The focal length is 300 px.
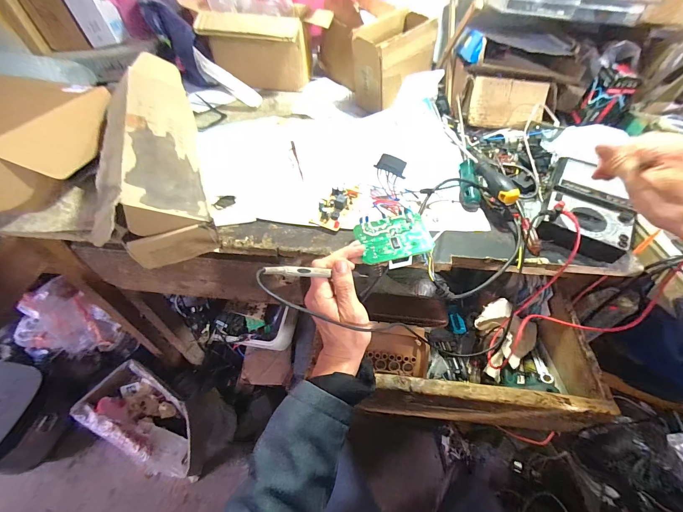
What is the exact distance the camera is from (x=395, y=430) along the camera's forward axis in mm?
999

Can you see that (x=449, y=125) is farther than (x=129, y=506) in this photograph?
No

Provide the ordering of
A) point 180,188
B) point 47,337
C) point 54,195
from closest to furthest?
point 180,188 → point 54,195 → point 47,337

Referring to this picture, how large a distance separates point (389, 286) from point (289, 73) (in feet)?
1.78

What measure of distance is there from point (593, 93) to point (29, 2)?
47.25 inches

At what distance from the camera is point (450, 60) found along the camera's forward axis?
683 millimetres

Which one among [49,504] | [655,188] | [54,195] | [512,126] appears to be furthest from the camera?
[49,504]

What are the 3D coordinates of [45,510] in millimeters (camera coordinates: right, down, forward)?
(-853, 734, 859)

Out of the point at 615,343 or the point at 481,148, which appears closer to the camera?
the point at 481,148

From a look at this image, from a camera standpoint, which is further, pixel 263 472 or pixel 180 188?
pixel 180 188

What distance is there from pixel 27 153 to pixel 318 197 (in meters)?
0.42

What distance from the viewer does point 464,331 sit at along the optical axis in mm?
528

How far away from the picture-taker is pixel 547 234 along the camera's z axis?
433 mm

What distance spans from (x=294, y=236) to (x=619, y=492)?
29.63 inches

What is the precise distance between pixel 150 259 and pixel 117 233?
4.8 cm

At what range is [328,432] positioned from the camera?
0.33 meters

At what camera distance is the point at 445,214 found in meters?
0.48

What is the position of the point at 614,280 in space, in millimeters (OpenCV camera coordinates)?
(430, 38, 471)

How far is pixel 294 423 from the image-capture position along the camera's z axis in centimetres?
32.5

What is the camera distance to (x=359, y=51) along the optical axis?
57.5cm

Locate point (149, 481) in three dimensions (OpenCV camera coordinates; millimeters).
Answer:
(-573, 672, 888)

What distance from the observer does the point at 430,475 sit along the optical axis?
0.94 meters

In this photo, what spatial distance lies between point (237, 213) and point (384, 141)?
0.995 ft
